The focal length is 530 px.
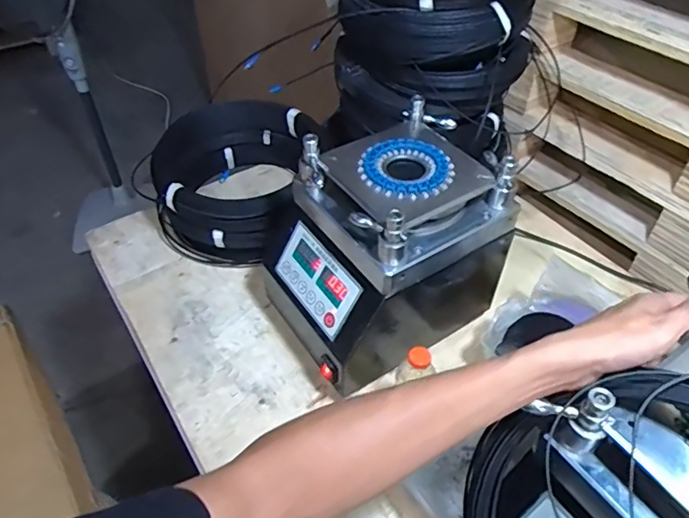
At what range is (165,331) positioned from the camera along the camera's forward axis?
0.818 m

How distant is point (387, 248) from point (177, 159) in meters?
0.613

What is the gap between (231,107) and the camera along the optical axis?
103.5 centimetres

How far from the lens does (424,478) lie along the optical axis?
2.169 feet

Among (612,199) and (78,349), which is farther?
(78,349)

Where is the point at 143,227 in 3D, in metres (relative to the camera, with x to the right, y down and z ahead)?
(-0.372, -0.058, 0.975)

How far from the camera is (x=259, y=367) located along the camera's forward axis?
0.774 metres

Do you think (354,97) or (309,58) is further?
(309,58)

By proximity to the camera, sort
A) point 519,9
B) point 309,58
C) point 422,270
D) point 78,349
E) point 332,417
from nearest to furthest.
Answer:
point 332,417
point 422,270
point 519,9
point 309,58
point 78,349

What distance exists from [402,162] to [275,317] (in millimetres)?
328

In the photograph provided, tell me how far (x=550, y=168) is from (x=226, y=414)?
0.840m

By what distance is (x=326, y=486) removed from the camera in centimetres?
36.7

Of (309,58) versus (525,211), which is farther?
(309,58)

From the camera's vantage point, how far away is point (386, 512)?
0.645 m

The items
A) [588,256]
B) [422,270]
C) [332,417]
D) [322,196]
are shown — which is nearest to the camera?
[332,417]

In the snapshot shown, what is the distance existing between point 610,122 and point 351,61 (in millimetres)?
553

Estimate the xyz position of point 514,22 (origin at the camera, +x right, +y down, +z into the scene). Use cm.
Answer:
(27.9, -38.8, 86.2)

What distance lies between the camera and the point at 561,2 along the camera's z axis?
0.948m

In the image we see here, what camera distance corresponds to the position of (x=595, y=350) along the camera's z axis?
40.6 cm

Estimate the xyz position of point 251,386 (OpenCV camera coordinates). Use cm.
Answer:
(-13.3, 18.2, 75.3)

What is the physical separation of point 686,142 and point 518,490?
663 mm

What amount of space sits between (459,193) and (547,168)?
59.0 centimetres

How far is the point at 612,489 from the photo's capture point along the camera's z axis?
42.4 cm
